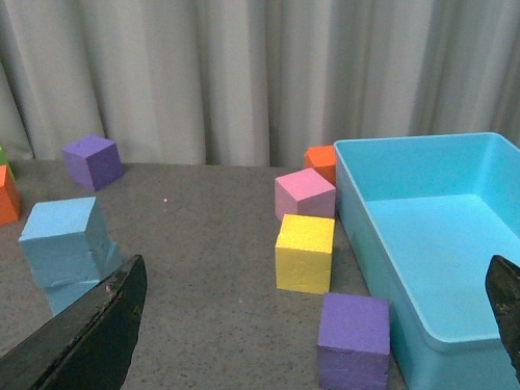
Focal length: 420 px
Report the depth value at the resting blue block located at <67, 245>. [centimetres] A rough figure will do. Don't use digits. thirty-seven centimetres
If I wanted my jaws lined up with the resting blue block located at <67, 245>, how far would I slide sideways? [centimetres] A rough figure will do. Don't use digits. left by twenty centimetres
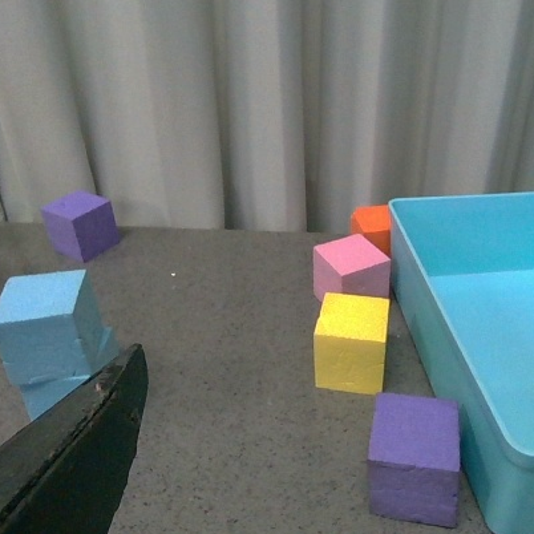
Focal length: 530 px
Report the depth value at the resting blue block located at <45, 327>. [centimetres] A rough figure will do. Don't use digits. thirty-seven centimetres
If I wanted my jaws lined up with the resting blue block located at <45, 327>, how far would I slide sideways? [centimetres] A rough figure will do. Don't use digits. left by nineteen centimetres
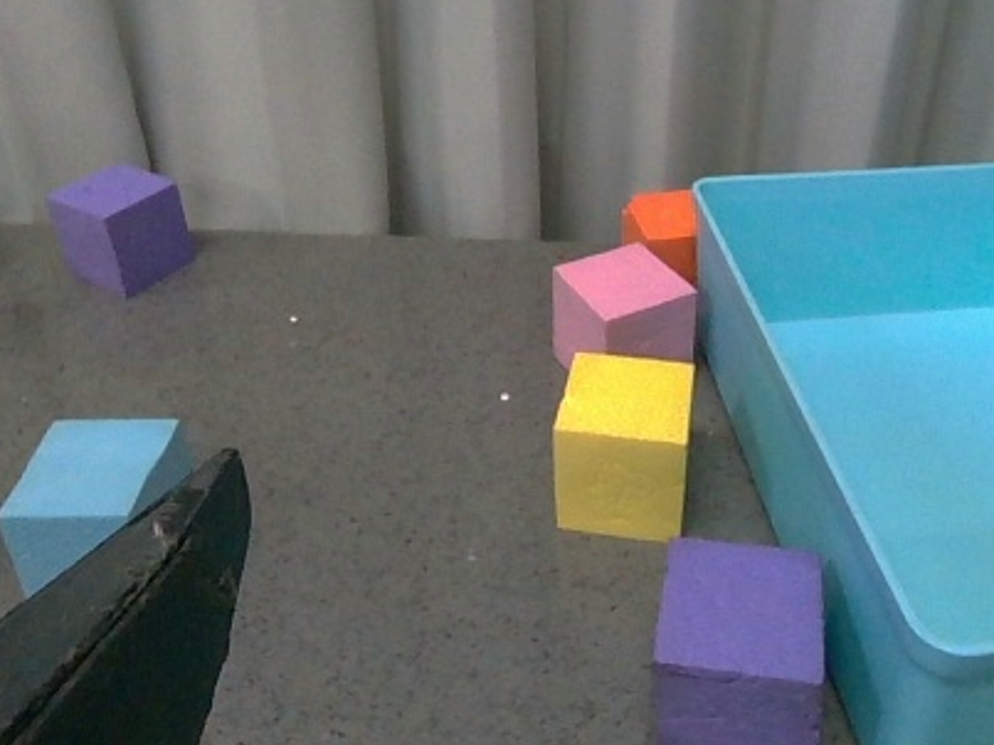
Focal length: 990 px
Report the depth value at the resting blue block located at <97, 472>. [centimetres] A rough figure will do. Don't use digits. forty-one centimetres
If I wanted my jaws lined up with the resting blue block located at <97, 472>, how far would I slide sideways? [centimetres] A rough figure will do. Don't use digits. left by twenty centimetres
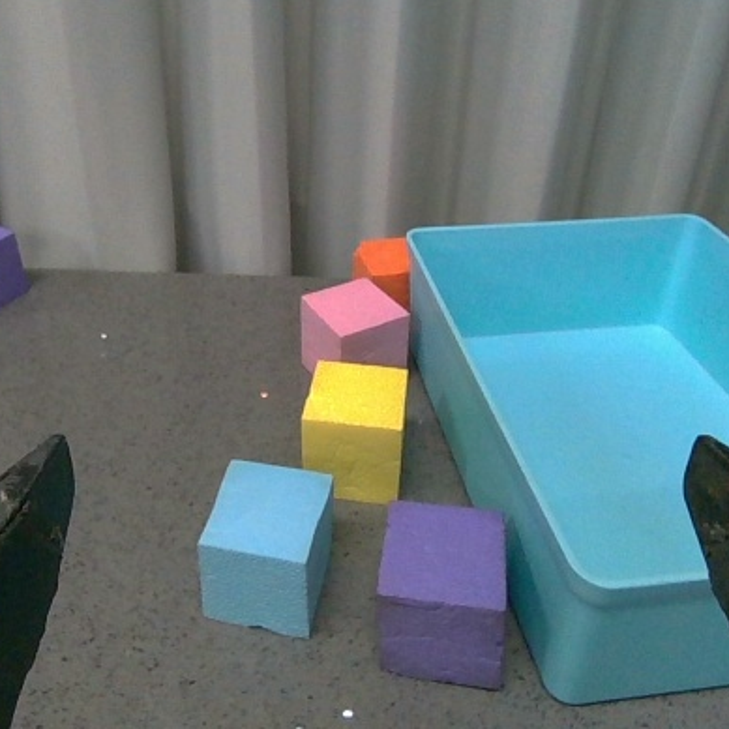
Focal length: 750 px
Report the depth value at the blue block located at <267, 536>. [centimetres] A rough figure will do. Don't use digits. thirty-seven centimetres
